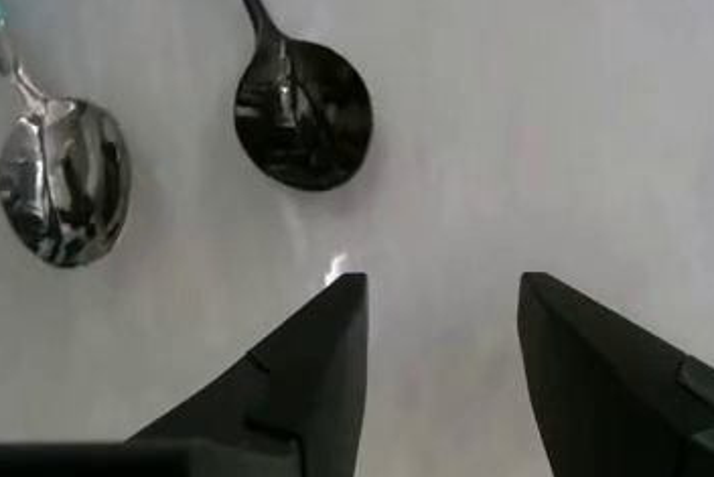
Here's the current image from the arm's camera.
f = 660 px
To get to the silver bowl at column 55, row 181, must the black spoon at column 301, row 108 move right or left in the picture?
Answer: left
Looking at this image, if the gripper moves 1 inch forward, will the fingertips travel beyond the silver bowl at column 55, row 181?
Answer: nope
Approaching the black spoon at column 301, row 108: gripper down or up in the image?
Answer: up
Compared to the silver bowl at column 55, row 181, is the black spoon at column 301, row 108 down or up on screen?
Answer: up
